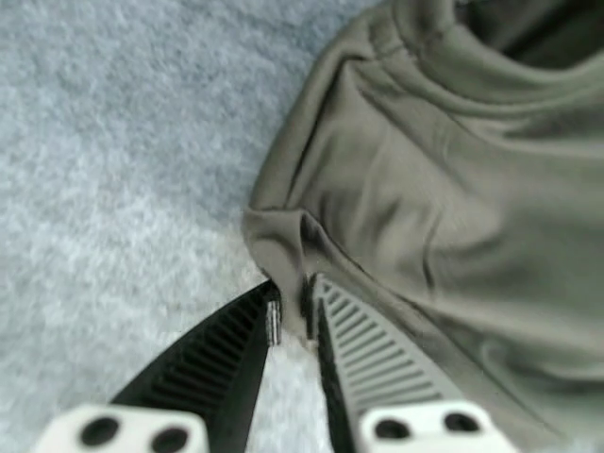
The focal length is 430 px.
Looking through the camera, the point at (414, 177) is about 0.124 m away.
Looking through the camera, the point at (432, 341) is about 0.142 m away.
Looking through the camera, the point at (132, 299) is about 0.146 m away.
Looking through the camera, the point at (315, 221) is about 0.131 m away.
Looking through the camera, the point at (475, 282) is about 0.132 m away.
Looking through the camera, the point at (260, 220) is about 0.131 m away.
